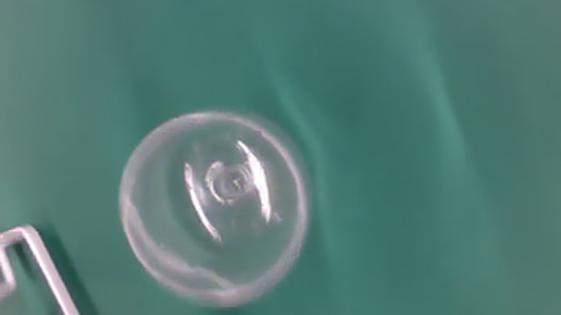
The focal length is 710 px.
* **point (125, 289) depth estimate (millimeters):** 440
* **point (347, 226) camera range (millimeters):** 433
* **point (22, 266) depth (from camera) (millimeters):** 437
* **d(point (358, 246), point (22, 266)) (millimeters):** 207
